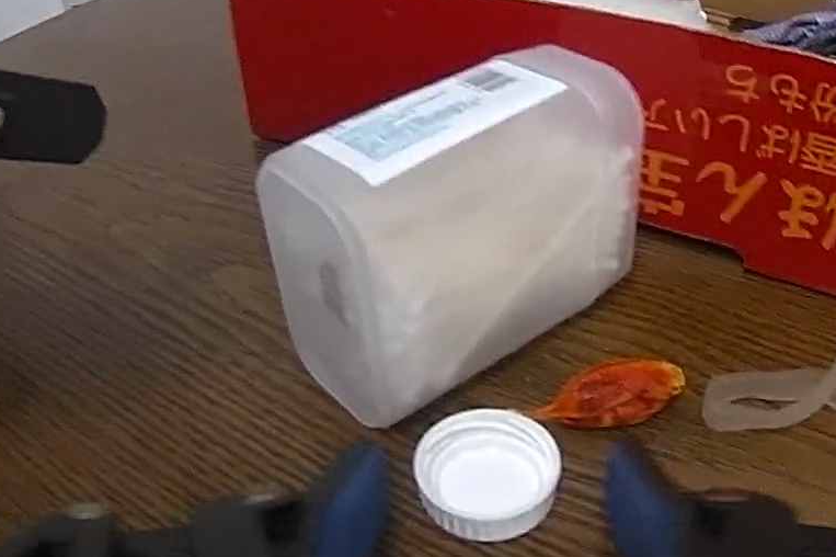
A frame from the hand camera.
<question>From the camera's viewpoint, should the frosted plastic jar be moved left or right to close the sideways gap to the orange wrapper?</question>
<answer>Right</answer>
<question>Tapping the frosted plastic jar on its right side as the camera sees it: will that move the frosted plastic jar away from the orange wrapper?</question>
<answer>Yes</answer>
